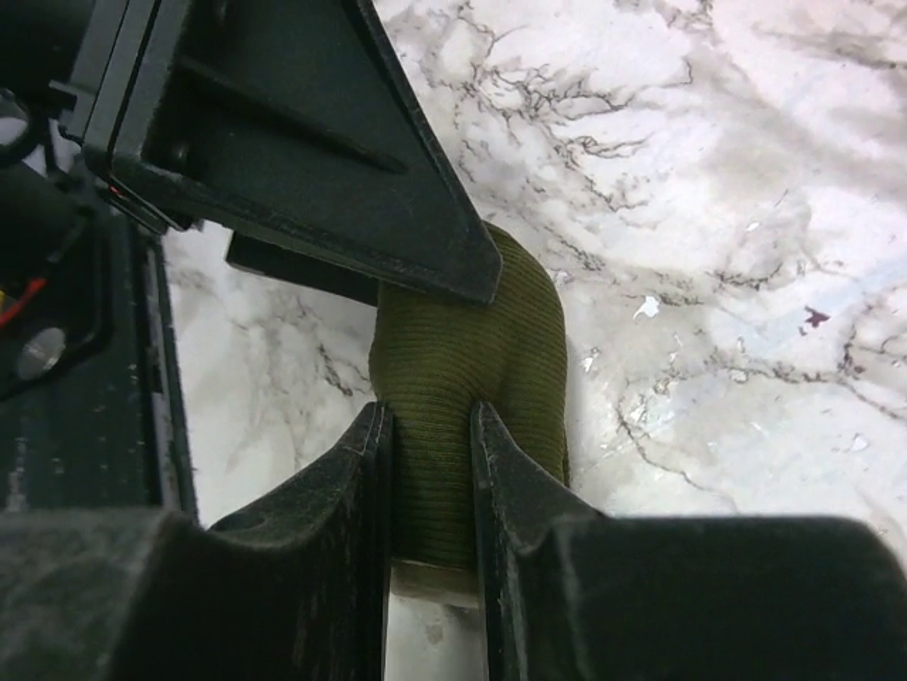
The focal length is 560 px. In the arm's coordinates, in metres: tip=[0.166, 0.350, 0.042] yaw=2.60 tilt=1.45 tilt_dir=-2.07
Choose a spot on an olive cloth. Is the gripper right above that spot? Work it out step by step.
Olive cloth: at (445, 355)
Going straight down, the gripper lands at: (436, 417)
Error right in the picture ≈ 0.009 m
Error up in the picture ≈ 0.008 m
Picture right, in the arm's axes = (cos(yaw), sin(yaw)) = (cos(2.60), sin(2.60)) = (-0.857, 0.516)
Picture up, in the arm's axes = (-sin(yaw), cos(yaw)) = (-0.516, -0.857)
Move = error right * picture right + error up * picture up = 0.009 * (-0.857, 0.516) + 0.008 * (-0.516, -0.857) = (-0.012, -0.002) m
Target = tip + move = (0.166, 0.350) + (-0.012, -0.002) = (0.154, 0.348) m
Length of the move = sqrt((-0.012)^2 + (-0.002)^2) = 0.012 m
Lined up (within 0.02 m)? 0.012 < 0.02, so yes
